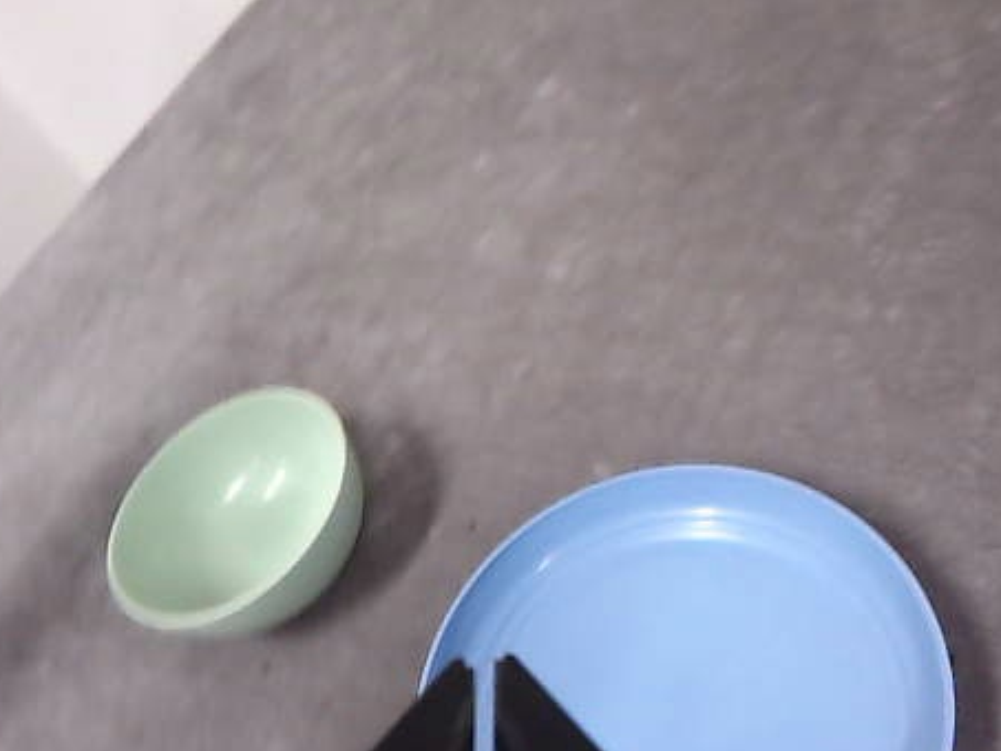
Seen from the wrist camera, is moving the green bowl near (237, 520) toward the plate near (719, 621) a move to the right or to the left?
Answer:
Right
Fingers open to 30 centimeters. Is the green bowl near (237, 520) too wide for them? Write 1 for yes and 0 for no.
Answer:
0
